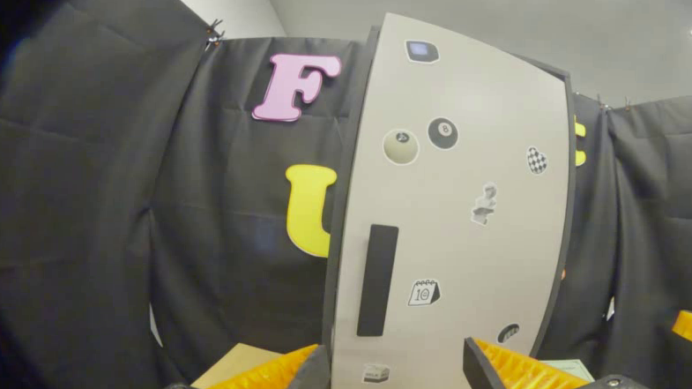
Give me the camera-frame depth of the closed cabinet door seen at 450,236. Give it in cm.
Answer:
38.8 cm
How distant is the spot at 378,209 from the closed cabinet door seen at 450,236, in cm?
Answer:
11.6 cm
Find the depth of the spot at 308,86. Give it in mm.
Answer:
983 mm
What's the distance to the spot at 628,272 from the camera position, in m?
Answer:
0.614 m
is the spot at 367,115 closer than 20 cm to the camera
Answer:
no
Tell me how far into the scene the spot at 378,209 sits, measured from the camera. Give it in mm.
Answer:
393 mm
